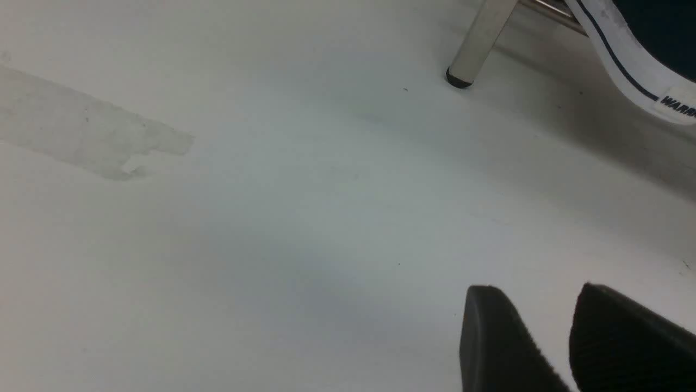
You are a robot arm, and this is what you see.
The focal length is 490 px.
> Does the spot at 175,230 lie farther from the camera than the spot at 33,68?
1) No
2) Yes
1)
> How much distance separates the camera from the spot at 248,283?
1) 148.4 centimeters
2) 75.8 centimeters
3) 38.8 centimeters
4) 19.8 centimeters
4)
> Which is the more faraway one, the spot at 605,112 or the spot at 659,20?
1) the spot at 659,20
2) the spot at 605,112
2)
> I want the one farther from the camera, the spot at 387,240 or the spot at 670,296.
1) the spot at 670,296
2) the spot at 387,240
1)
> Any idea how far the spot at 670,296 is from the spot at 248,283?
1) 48.5 centimeters
2) 11.9 centimeters
3) 24.1 centimeters
4) 5.9 centimeters
3)
